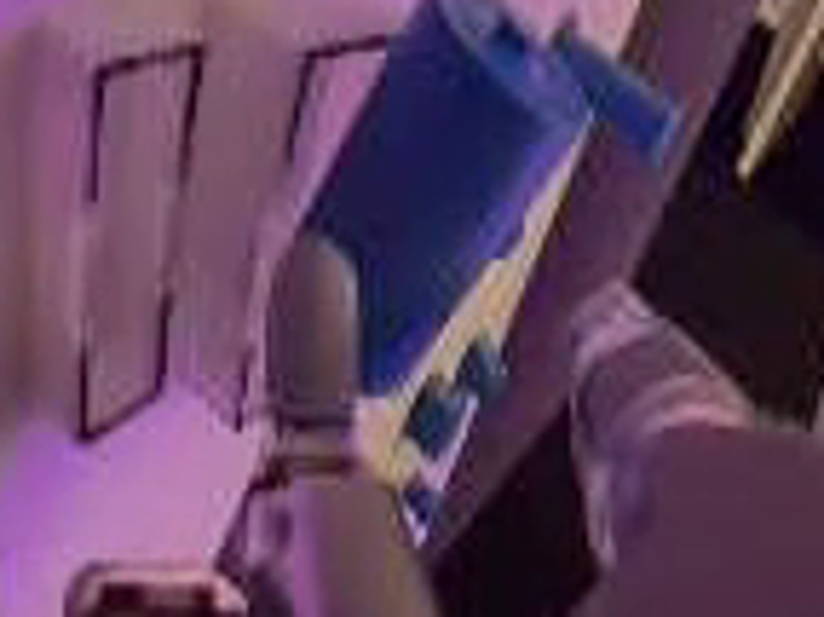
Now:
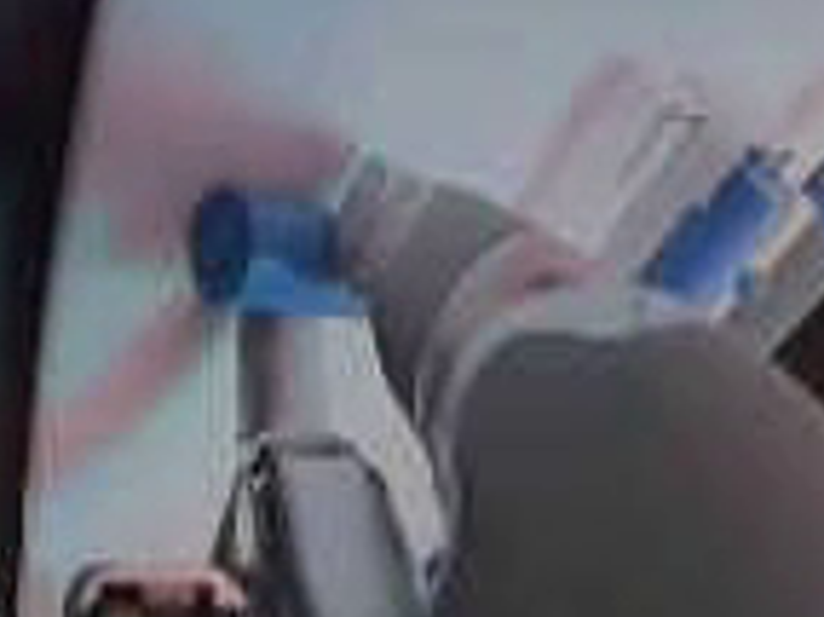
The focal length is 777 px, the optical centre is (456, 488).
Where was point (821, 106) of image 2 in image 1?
out of view
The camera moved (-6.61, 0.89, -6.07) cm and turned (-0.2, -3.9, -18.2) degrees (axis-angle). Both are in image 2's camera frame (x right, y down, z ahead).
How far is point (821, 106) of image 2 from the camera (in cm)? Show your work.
In image 1: out of view, so can't triangulate
Estimated depth ≈ 24.4 cm
